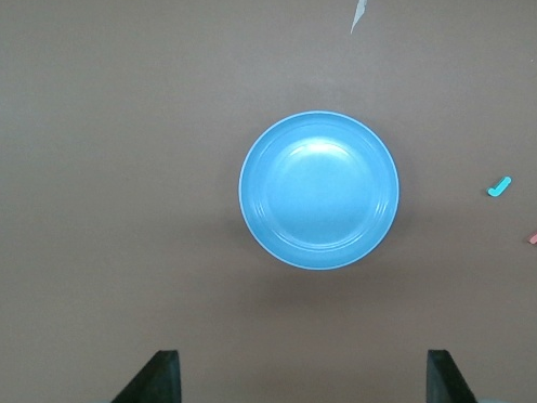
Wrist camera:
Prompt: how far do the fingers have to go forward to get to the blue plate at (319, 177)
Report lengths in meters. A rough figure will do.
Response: 0.38 m.

